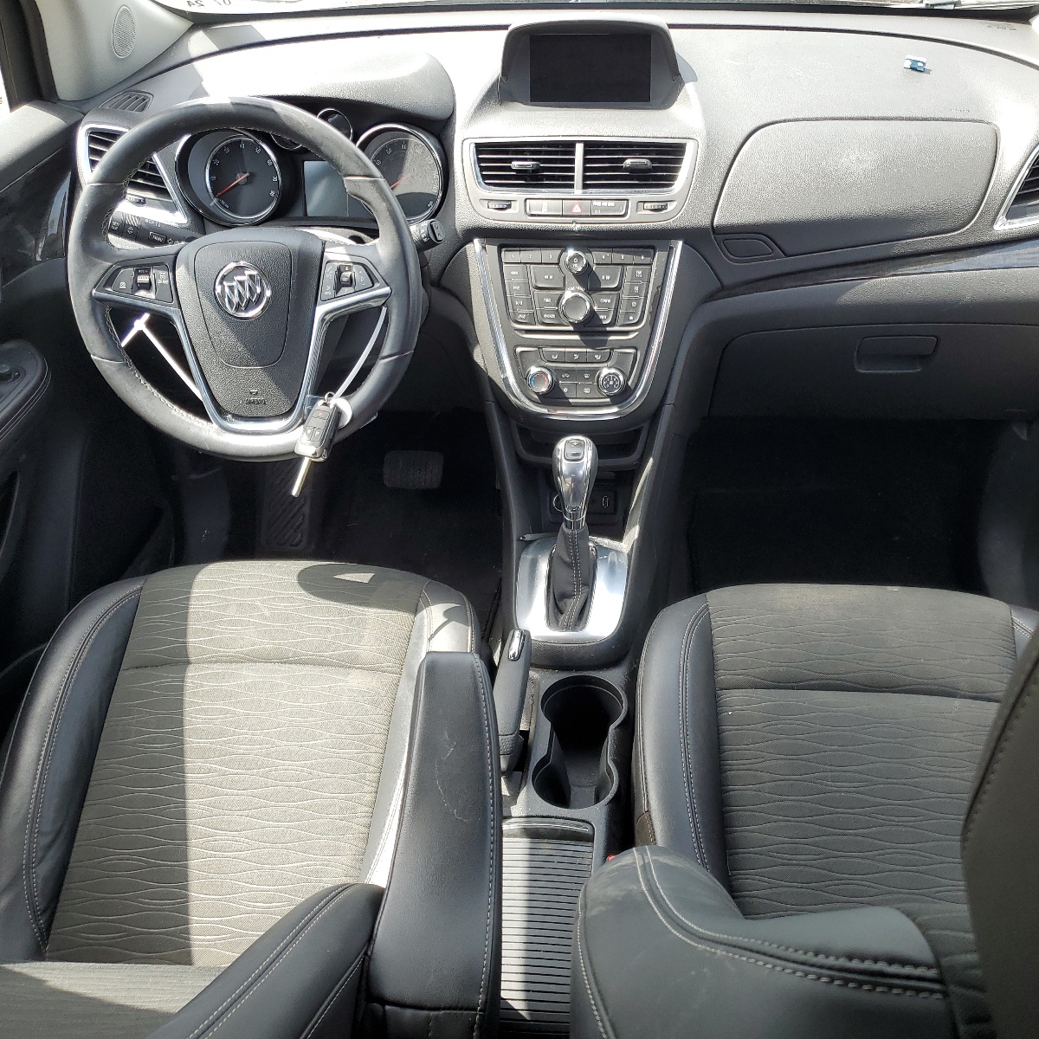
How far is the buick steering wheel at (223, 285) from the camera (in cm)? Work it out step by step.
Endpoints: (248, 96), (248, 460)
Real size ~ 38.7 cm
Apparent size = 460 - 96 = 364 px
Focal length ~ 1040 px
Depth = focal length * real size / apparent size = 1040 * 38.7 / 364 = 110.6 cm
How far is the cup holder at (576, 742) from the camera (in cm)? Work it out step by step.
Endpoints: (586, 676), (568, 807)
Real size ~ 13.4 cm
Apparent size = sqrt((586 - 568)**2 + (807 - 676)**2) = 132 px
Depth = focal length * real size / apparent size = 1040 * 13.4 / 132 = 105.6 cm
